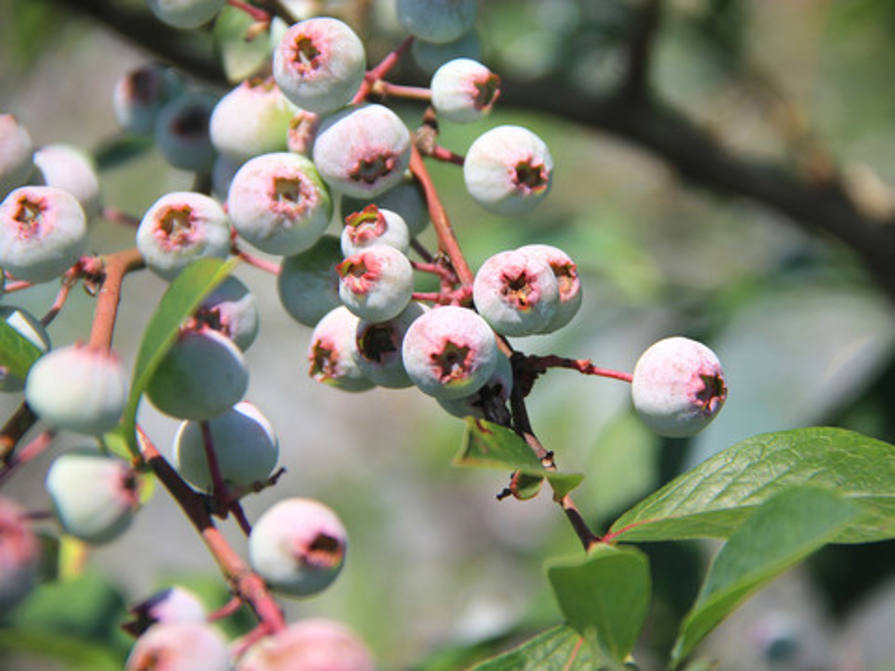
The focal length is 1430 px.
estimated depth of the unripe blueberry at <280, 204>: 17.6 centimeters
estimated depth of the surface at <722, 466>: 17.7 centimeters
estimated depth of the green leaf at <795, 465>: 17.5 centimeters
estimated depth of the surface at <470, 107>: 18.3 centimeters
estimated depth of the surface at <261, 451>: 17.7 centimeters
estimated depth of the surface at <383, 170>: 17.6 centimeters
